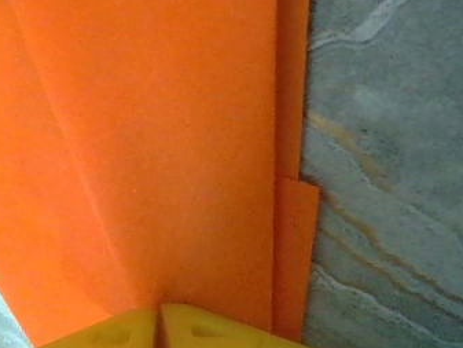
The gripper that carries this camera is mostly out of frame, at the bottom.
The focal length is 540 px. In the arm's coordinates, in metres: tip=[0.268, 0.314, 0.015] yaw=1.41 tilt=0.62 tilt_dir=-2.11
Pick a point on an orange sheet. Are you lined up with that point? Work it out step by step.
Orange sheet: pixel (85, 73)
Where the gripper would land if lowered straight down: (169, 328)
Gap right in the image ≈ -0.006 m
Gap up in the image ≈ 0.046 m
Image right, in the arm's axes = (cos(yaw), sin(yaw)) = (cos(1.41), sin(1.41)) = (0.160, 0.987)
Image up, in the arm's axes = (-sin(yaw), cos(yaw)) = (-0.987, 0.160)
Move = gap right * image right + gap up * image up = -0.006 * (0.160, 0.987) + 0.046 * (-0.987, 0.160) = (-0.046, 0.001) m
New position = tip + move = (0.268, 0.314) + (-0.046, 0.001) = (0.222, 0.315) m
Distance to move = sqrt((-0.046)^2 + 0.001^2) = 0.046 m
Lined up (within 0.02 m)? 0.046 >= 0.02, so no
